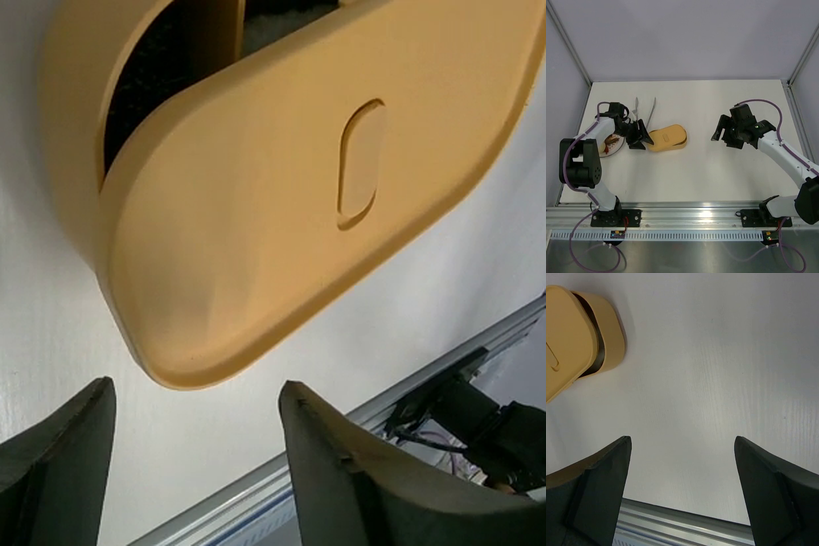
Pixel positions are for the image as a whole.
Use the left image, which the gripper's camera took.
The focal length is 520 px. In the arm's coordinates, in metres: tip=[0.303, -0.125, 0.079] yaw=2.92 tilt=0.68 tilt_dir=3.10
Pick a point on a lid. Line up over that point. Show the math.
Lid: pixel (312, 187)
Where the gripper would land: (168, 355)
Offset right in the image ≈ 0.055 m
Offset up in the image ≈ 0.039 m
Image right, in the arm's axes = (cos(yaw), sin(yaw)) = (cos(2.92), sin(2.92)) = (-0.976, 0.220)
Image up, in the arm's axes = (-sin(yaw), cos(yaw)) = (-0.220, -0.976)
Move = offset right × image right + offset up × image up = 0.055 × (-0.976, 0.220) + 0.039 × (-0.220, -0.976) = (-0.062, -0.026) m
Target = tip + move = (0.303, -0.125) + (-0.062, -0.026) = (0.241, -0.151) m
Distance to move = √((-0.062)² + (-0.026)²) = 0.067 m
Already lined up (within 0.02 m)? 0.067 ≥ 0.02, so no
